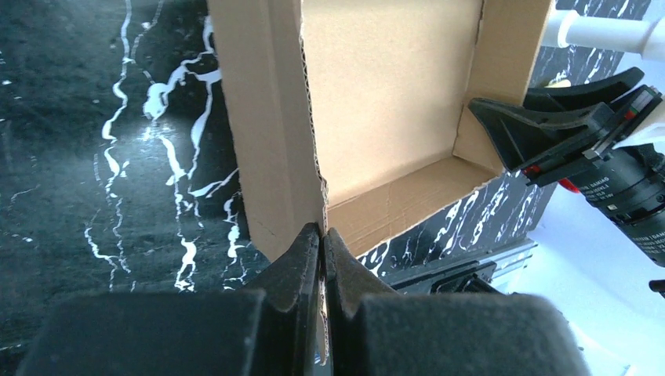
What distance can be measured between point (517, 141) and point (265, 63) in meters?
0.259

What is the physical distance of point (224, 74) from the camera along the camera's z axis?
19.4cm

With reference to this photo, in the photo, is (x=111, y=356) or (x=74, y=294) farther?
(x=74, y=294)

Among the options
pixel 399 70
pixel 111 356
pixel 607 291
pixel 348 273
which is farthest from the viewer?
pixel 607 291

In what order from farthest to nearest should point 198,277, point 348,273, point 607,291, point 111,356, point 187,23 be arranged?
point 607,291, point 198,277, point 187,23, point 348,273, point 111,356

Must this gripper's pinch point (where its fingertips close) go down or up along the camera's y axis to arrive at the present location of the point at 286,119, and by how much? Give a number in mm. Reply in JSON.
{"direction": "up", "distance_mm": 49}

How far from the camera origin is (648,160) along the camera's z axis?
256 mm

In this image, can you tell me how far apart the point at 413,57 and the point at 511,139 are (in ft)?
0.400

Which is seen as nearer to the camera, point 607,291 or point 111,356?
point 111,356

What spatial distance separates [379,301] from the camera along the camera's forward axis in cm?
3.3

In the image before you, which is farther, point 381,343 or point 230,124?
point 230,124

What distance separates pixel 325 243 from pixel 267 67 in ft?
0.269

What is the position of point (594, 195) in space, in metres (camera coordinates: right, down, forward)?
(0.223, 0.003, 0.278)

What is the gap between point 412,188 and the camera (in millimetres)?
328

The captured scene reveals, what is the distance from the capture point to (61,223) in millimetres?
184

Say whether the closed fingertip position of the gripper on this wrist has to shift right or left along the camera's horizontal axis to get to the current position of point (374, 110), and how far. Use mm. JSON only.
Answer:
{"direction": "right", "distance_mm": 43}

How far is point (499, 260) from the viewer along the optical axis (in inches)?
26.03

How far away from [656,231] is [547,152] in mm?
98

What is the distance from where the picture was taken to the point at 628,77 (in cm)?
24.9

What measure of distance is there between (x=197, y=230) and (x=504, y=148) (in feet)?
0.935

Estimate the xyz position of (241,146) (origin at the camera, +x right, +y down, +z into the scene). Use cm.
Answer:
(-5.3, -2.8, 21.1)

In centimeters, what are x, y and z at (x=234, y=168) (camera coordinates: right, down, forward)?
(-6.3, -1.6, 23.4)

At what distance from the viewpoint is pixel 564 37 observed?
32.6 cm

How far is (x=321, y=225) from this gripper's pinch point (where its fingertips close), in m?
0.009

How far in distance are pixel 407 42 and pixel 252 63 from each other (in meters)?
0.163

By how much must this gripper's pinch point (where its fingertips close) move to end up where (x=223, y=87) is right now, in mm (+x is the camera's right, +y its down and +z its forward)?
(-59, -80, 53)

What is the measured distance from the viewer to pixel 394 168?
331 millimetres
